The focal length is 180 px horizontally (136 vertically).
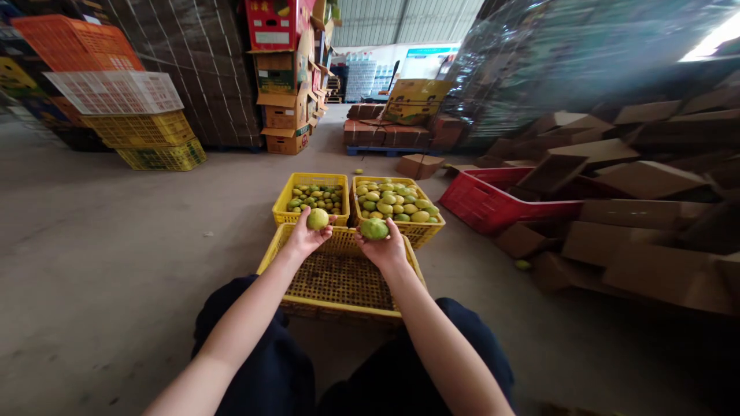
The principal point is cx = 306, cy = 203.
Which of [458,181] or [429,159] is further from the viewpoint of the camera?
[429,159]

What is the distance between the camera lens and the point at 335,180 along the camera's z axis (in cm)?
116.2

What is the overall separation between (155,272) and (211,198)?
70.1cm

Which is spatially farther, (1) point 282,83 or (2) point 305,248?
(1) point 282,83

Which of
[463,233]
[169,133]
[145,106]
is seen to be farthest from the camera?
[169,133]

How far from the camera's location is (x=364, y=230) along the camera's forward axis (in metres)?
0.367

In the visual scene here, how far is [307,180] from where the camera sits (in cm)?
118.5

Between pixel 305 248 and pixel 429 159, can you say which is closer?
pixel 305 248

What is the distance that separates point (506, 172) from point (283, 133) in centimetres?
183.9

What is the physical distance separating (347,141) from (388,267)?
6.235 feet

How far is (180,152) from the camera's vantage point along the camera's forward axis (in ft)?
5.452

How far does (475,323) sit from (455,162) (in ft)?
7.817

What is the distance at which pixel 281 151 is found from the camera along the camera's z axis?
215.5 centimetres

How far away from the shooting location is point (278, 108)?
1.738 meters

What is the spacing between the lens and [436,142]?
1943 mm

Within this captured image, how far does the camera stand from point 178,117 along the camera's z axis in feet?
5.202

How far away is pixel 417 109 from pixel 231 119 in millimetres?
1909

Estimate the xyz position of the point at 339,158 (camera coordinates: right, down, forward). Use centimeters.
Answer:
(35.7, -63.9, 196.0)

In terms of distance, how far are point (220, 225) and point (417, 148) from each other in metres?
2.154

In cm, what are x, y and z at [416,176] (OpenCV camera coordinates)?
(96.1, -31.7, 159.7)

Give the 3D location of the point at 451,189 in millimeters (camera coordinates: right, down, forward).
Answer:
(976, -125, 1235)

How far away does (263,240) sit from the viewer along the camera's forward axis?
1.005 meters

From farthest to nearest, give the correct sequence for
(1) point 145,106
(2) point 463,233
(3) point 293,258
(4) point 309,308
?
(1) point 145,106 > (2) point 463,233 > (4) point 309,308 > (3) point 293,258
